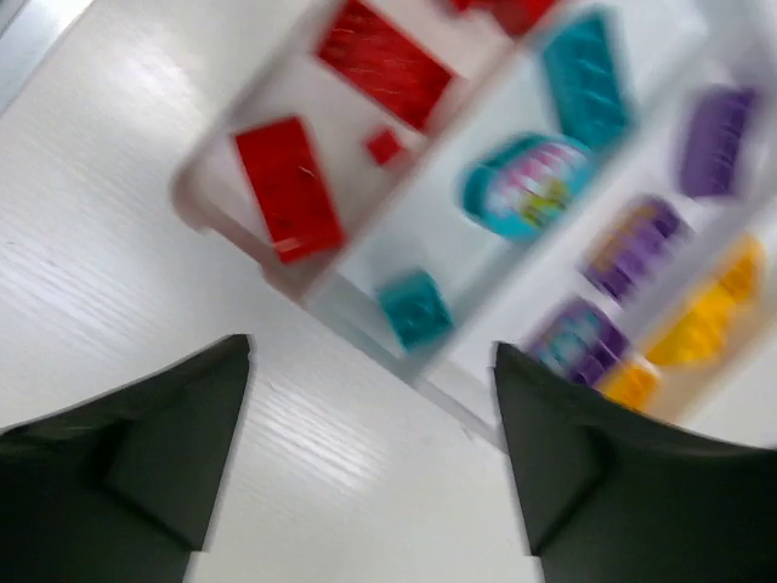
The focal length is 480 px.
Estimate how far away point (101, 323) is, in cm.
24.0
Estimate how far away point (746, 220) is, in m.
0.307
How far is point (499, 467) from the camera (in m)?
0.356
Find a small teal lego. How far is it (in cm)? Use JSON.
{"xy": [410, 303], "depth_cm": 25.8}
